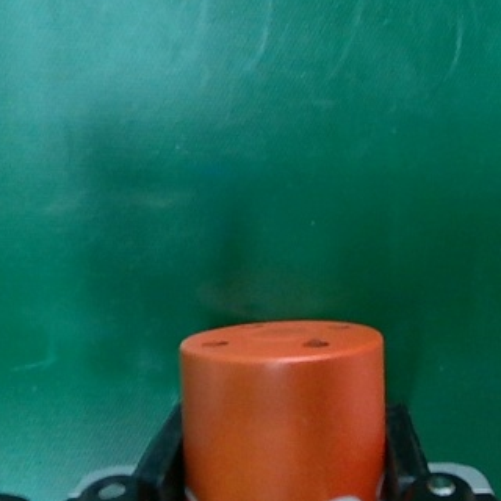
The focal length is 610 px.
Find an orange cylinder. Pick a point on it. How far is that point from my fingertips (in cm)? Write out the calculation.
Where the fingertips would meet: at (292, 435), depth ≈ 16.4 cm
Orange cylinder: at (282, 395), depth ≈ 11.2 cm
Ahead = object depth - fingertip depth = 11.2 - 16.4 = -5.2 cm
Right of the fingertips ≈ 0.1 cm
Down from the fingertips ≈ -2.7 cm
Total distance = √(ahead² + right² + down²) = √((-5.2)² + 0.1² + (-2.7)²) = 5.9 cm
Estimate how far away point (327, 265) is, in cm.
15.3
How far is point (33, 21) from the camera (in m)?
0.138
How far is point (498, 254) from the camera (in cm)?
15.7
